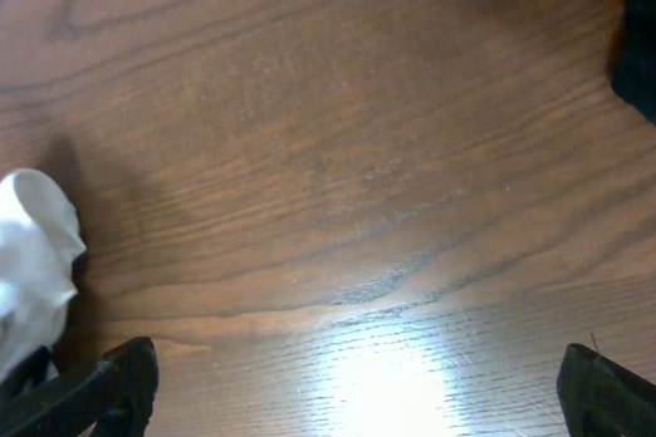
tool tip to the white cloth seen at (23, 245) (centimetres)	27.7
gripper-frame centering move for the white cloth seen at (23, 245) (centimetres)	left: 22.0 / down: 5.1
